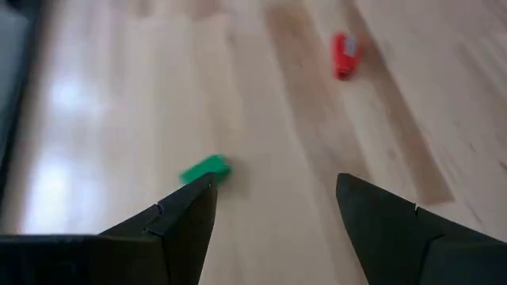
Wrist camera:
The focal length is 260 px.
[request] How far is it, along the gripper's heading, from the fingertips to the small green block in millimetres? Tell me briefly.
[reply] 95 millimeters along the approach axis.
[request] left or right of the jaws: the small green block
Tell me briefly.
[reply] Left for the small green block.
